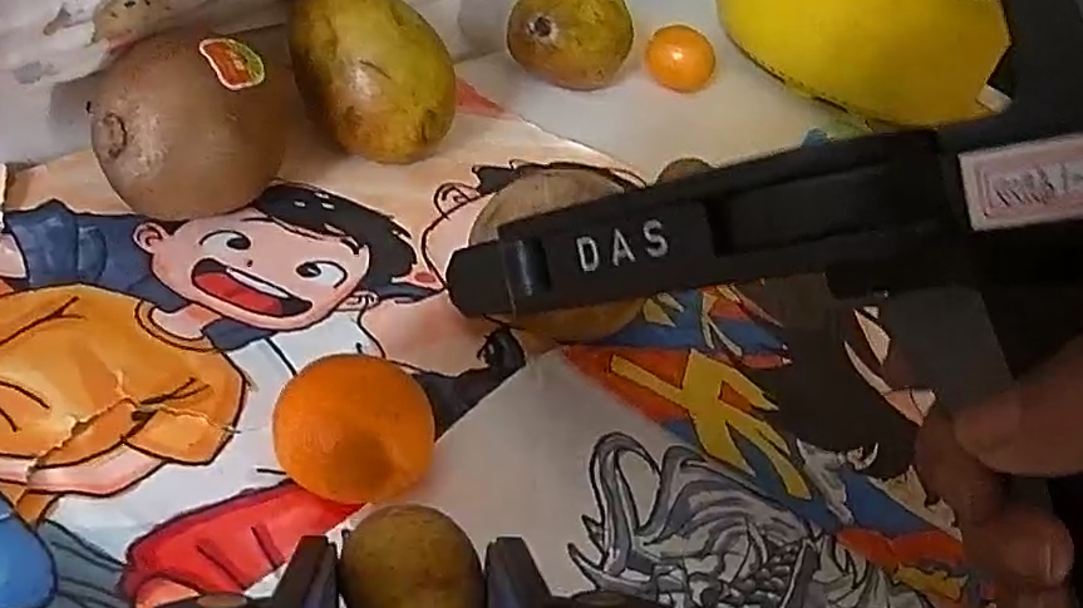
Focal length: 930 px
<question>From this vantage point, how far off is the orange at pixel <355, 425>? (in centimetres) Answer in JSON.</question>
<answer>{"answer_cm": 19}</answer>
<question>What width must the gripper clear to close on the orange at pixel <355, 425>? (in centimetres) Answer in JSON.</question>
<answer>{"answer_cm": 3}</answer>
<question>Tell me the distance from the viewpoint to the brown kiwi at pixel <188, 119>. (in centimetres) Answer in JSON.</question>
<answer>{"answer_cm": 25}</answer>
